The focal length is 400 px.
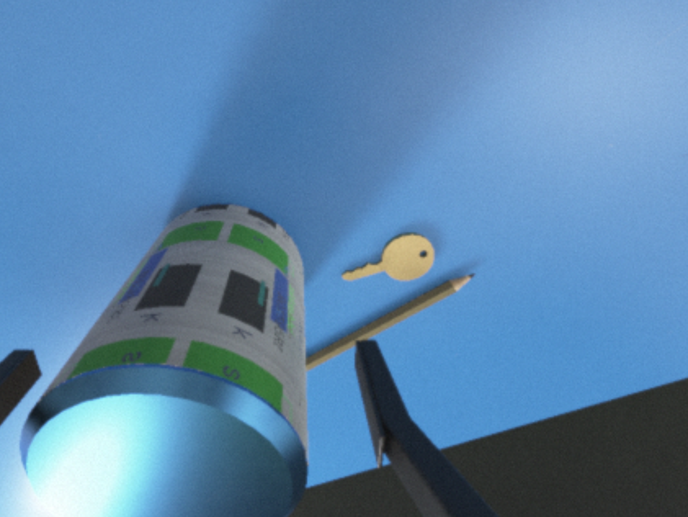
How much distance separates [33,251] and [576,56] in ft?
0.832

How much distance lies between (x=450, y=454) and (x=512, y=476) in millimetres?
85

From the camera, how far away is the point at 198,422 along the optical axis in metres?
0.087

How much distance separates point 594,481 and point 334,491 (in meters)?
0.348

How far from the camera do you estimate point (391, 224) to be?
19.1cm

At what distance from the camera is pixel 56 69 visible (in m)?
0.142

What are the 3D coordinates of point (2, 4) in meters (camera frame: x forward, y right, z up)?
(0.129, -0.127, 0.094)

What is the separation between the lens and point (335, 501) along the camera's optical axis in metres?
0.618

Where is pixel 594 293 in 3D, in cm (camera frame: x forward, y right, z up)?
(22.3, 12.7, -1.8)

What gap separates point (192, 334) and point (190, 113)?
10.3 cm

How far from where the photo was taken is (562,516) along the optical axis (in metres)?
0.517

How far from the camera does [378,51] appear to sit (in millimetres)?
154

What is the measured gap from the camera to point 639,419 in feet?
1.896

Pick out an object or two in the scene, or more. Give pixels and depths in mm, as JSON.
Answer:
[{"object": "key", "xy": [399, 259], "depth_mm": 197}, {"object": "can", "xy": [183, 393], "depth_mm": 84}, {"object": "pencil", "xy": [386, 321], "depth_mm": 210}]

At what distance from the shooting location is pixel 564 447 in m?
0.579
